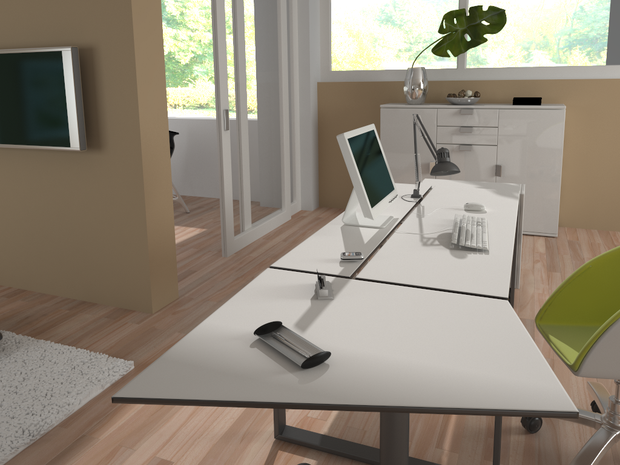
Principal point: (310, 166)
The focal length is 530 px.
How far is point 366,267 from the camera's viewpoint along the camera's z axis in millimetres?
1869

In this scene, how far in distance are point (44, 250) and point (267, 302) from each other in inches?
93.7

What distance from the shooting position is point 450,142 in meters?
4.65

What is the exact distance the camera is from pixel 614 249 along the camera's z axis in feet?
6.28

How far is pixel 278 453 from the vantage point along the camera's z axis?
1.95 meters

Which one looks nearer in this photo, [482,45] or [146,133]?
[146,133]

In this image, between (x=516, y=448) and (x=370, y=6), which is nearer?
(x=516, y=448)

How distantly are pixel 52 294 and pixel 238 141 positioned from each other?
1.68m

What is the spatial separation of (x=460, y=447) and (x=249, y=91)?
3.05 metres

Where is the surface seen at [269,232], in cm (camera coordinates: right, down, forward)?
(-36, 58, 474)

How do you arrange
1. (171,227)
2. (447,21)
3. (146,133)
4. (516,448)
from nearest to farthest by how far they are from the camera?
1. (516,448)
2. (146,133)
3. (171,227)
4. (447,21)

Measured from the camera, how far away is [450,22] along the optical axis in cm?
473

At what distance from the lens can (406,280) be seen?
1.75 meters

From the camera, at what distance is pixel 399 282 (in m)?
1.73

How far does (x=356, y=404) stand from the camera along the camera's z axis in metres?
1.09

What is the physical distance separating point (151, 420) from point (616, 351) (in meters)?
1.72

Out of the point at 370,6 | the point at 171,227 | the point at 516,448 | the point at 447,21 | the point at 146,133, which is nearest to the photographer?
the point at 516,448

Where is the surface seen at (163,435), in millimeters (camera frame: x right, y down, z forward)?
(-565, 1039, 2058)

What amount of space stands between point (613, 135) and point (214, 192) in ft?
13.2

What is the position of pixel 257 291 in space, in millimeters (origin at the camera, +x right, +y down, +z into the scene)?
(-165, 393, 1677)

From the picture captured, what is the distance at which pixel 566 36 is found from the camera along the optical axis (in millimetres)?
4602

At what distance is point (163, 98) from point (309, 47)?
2.37 m

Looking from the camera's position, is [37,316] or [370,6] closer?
[37,316]
